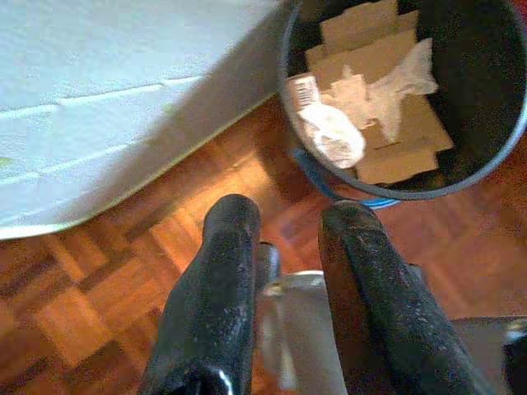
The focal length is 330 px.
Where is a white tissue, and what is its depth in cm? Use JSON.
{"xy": [338, 139], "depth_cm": 46.3}
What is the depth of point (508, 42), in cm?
37.5
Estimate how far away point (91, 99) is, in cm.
28.0
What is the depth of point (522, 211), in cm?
64.8
